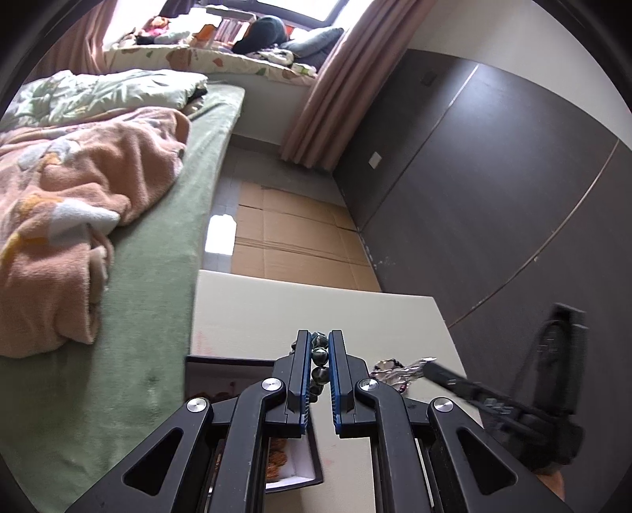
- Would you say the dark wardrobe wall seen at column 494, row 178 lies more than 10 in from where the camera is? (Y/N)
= Y
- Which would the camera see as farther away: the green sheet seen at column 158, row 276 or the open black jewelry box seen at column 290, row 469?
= green sheet
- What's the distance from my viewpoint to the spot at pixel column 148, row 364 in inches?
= 7.3
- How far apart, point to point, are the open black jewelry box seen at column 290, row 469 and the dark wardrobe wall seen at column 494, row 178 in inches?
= 37.2
